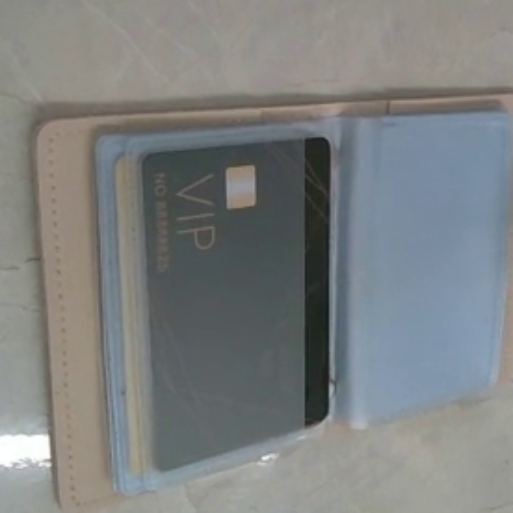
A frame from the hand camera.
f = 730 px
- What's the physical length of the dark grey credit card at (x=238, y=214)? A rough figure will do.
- 9cm
